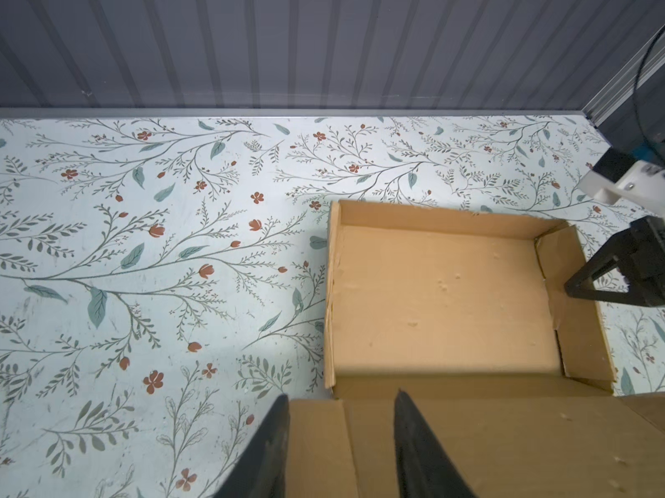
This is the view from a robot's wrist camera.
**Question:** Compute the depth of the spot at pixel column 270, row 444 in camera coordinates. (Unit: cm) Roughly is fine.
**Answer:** 7 centimeters

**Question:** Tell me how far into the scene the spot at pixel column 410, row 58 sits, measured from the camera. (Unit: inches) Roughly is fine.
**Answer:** 18 inches

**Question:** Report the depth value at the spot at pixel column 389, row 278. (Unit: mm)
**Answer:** 318 millimeters

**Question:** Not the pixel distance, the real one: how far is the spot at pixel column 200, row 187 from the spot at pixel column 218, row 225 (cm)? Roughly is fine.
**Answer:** 6 centimeters

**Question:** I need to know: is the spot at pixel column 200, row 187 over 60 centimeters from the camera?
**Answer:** no

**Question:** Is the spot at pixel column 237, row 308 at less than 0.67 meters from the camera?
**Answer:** yes

